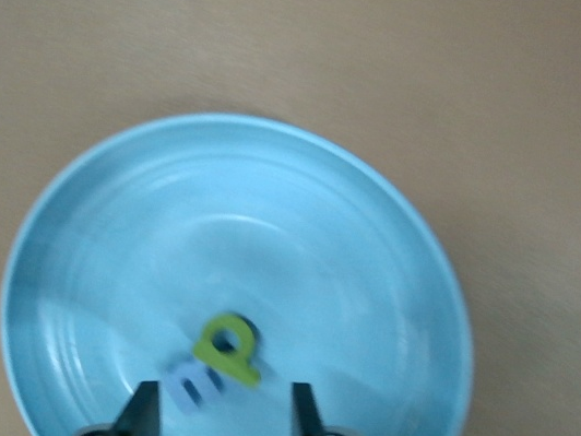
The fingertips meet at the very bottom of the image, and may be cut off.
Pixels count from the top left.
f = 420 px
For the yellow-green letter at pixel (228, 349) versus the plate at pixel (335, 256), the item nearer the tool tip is the yellow-green letter.
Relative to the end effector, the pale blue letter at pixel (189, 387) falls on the left.
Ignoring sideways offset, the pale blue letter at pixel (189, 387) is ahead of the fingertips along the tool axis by 1.6 inches.
